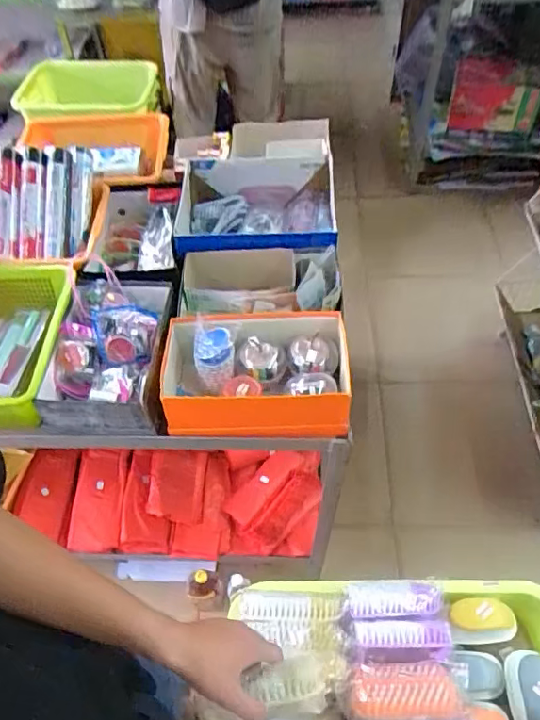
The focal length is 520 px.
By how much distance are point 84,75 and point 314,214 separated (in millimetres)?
1644

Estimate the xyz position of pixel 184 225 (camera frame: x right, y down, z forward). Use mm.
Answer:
(-203, -287, 1327)

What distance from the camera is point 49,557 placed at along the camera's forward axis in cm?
45.0

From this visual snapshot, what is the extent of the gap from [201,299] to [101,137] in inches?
30.62

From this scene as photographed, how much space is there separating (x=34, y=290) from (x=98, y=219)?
28.8 cm

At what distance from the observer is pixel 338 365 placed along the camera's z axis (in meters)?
1.005

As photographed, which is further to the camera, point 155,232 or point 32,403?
point 155,232

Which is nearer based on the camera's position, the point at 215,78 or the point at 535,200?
the point at 535,200

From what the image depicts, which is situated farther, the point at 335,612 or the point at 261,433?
the point at 261,433

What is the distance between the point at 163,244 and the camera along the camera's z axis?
4.132 ft

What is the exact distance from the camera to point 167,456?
4.729 feet

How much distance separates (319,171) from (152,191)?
0.398 meters

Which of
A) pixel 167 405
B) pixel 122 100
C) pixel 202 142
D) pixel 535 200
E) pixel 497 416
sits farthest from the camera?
pixel 122 100

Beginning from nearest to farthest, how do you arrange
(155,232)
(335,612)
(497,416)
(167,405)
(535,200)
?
(335,612) → (167,405) → (155,232) → (497,416) → (535,200)

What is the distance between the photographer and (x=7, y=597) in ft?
1.386

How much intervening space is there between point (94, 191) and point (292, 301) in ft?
1.951

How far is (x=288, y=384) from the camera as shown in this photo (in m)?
0.944

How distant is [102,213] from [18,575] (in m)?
1.052

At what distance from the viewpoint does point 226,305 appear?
1086 mm

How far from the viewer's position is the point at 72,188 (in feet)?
4.184

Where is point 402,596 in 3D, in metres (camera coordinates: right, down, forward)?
(0.190, 0.340, 0.695)

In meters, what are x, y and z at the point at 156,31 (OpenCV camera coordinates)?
(-0.465, -1.264, 2.504)

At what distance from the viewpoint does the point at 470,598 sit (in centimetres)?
72.4
